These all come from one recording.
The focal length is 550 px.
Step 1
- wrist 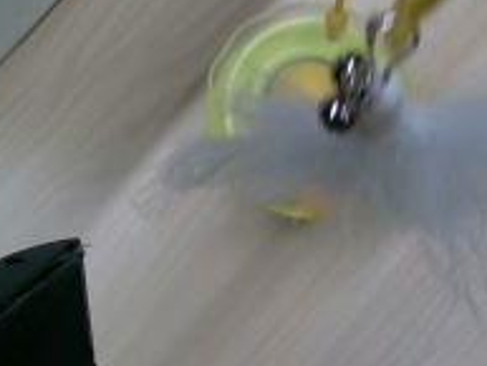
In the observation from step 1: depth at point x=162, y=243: 0.27 m.
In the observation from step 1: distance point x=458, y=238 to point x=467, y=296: 0.03 m.
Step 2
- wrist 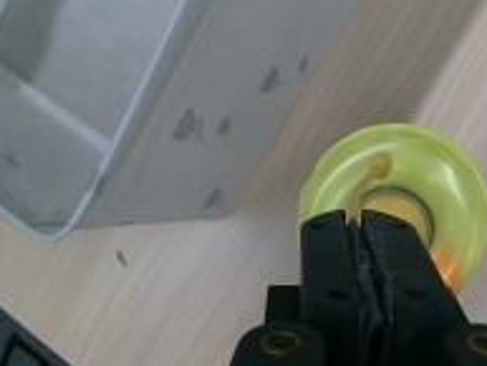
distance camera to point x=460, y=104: 0.38 m.
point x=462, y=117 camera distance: 0.37 m.
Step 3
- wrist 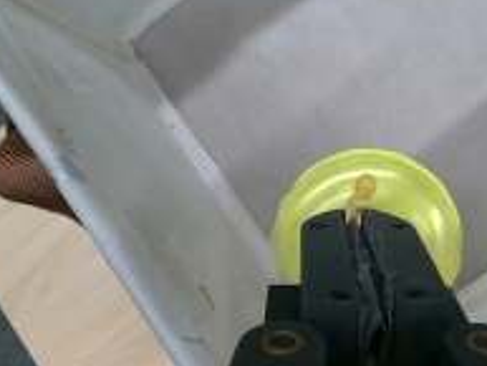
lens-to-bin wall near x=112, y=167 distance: 0.22 m.
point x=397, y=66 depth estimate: 0.34 m.
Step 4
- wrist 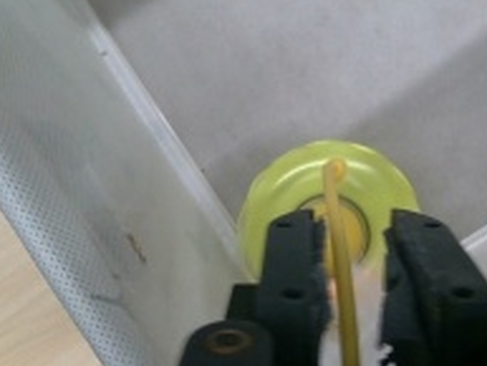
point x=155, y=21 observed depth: 0.32 m.
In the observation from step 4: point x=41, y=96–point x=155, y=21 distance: 0.16 m.
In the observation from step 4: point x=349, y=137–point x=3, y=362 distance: 0.24 m.
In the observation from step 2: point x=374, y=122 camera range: 0.40 m.
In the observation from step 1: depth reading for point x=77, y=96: 0.29 m.
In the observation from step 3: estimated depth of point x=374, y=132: 0.34 m.
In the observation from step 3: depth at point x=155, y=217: 0.22 m.
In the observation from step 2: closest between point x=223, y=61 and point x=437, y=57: Point x=223, y=61.
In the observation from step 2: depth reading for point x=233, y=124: 0.34 m.
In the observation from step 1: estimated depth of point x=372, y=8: 0.28 m.
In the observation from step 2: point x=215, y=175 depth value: 0.37 m.
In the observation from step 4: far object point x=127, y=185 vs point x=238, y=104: Point x=238, y=104.
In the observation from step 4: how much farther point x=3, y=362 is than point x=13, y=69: 0.16 m.
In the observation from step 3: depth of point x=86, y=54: 0.31 m.
